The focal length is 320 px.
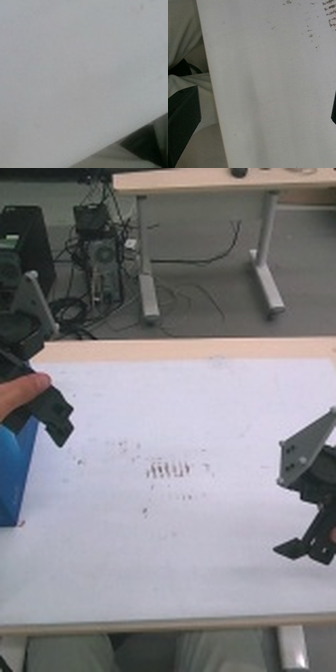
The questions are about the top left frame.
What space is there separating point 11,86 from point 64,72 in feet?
0.20

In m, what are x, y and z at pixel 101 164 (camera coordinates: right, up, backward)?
(0.025, -0.125, -0.516)

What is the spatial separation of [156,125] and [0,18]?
370 millimetres

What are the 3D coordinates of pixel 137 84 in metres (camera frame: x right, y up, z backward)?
(0.056, 0.000, -0.371)

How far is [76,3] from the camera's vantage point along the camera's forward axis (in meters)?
0.35

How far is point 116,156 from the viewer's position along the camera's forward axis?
0.54 metres

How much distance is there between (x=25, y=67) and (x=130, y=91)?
11.7cm

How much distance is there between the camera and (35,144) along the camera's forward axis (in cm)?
35.5

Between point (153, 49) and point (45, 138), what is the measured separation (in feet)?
0.50

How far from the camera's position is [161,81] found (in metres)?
0.38

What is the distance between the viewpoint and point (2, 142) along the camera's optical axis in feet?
1.14

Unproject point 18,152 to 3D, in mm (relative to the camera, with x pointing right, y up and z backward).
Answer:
(-73, -76, -352)

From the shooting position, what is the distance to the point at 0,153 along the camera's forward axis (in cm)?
34.8

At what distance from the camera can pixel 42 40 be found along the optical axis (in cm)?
34.3

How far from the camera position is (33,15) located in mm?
338

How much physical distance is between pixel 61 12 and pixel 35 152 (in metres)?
0.15

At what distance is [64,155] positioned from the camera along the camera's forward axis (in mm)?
363
